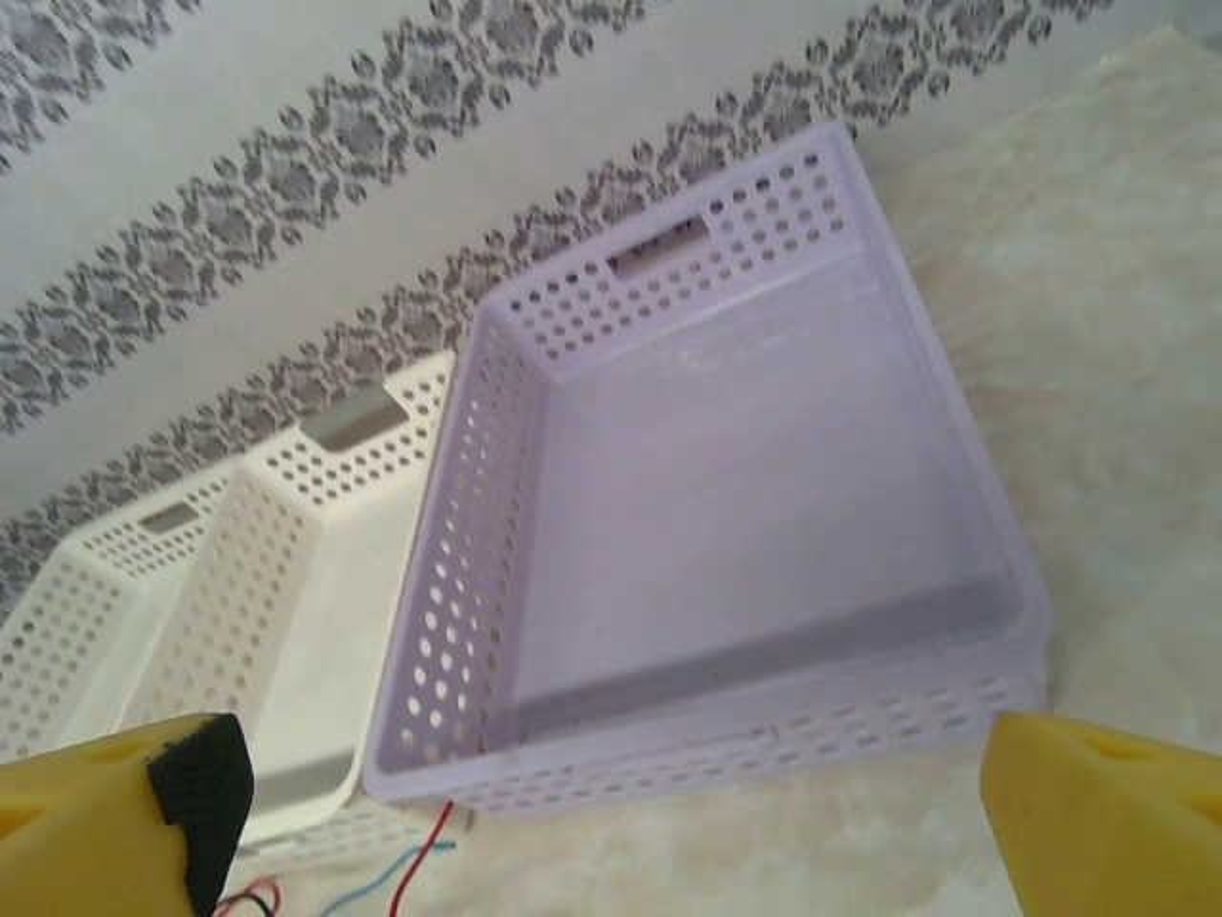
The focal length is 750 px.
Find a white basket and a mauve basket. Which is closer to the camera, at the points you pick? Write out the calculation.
White basket: pixel (79, 639), depth ≈ 64.9 cm
Mauve basket: pixel (722, 549), depth ≈ 37.7 cm
Compare the depths: 37.7 < 64.9
Answer: mauve basket
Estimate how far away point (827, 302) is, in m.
0.448
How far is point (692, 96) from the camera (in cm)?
46.5
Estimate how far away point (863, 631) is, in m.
0.312
